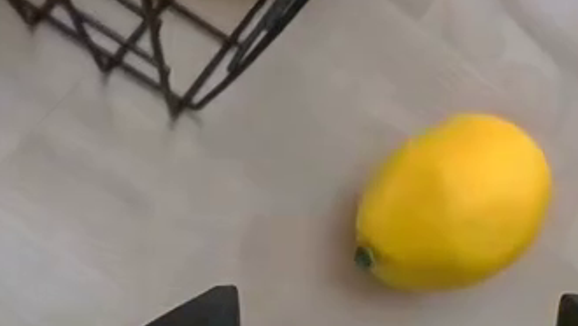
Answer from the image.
<question>Guess how far the spot at (300,62) is from the lens. Measure in m.</question>
<answer>0.206</answer>
<question>Report the depth value at the loose lemon at (454,202). Measure in m.</question>
<answer>0.150</answer>
<question>i need the depth for the spot at (172,230)
Measure in m.</question>
<answer>0.177</answer>
<question>Measure how much further back the spot at (566,148) is relative to the spot at (58,30). Measure in m.</question>
<answer>0.032</answer>
<question>Say the depth of the spot at (116,226). Measure in m.</question>
<answer>0.174</answer>
<question>What's the range from the camera to the spot at (104,207)? Measure in m.</question>
<answer>0.175</answer>
<question>If I'm looking through this camera, how far away is the spot at (198,246)? Measure in m.</question>
<answer>0.177</answer>
